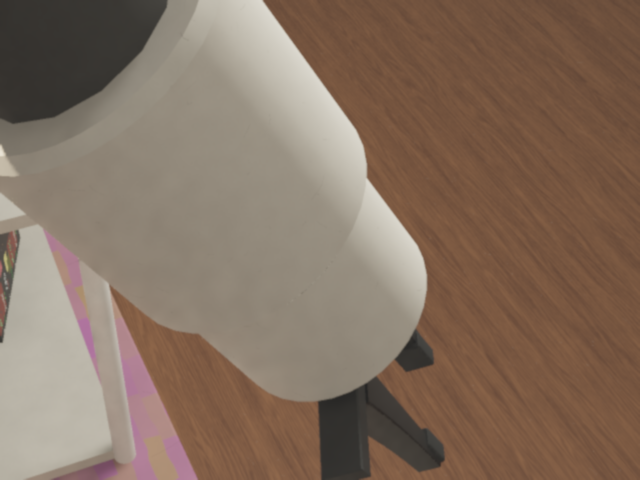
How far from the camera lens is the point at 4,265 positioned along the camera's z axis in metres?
0.922

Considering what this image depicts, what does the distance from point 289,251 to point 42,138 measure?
0.216ft

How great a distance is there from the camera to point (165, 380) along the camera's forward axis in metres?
2.086

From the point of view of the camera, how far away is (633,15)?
3.000 metres

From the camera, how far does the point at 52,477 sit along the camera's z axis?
2.706 ft

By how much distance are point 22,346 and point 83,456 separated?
12.2 centimetres

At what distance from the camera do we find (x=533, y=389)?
208.4 cm

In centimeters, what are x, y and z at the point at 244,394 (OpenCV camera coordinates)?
(-13.6, 27.9, 206.5)

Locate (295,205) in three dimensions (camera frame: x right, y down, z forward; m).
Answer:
(-0.006, -0.008, 0.265)

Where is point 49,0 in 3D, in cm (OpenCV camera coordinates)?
(-5.1, -4.6, 21.8)

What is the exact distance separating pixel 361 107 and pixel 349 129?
242.0 cm

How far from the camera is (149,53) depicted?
0.233 meters

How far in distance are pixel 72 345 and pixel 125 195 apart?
2.258 feet

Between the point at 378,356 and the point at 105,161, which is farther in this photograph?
the point at 378,356

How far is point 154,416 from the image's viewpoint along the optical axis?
86.8cm

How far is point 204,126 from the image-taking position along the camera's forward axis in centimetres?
23.8

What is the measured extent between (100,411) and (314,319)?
23.40 inches

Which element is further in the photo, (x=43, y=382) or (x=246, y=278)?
(x=43, y=382)

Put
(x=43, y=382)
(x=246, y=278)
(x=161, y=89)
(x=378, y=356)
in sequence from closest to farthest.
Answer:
(x=161, y=89) < (x=246, y=278) < (x=378, y=356) < (x=43, y=382)

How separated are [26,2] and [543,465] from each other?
6.080 ft

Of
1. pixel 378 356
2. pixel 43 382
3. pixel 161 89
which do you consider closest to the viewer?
pixel 161 89

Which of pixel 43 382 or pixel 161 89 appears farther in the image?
pixel 43 382

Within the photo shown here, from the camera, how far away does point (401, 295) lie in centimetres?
31.7
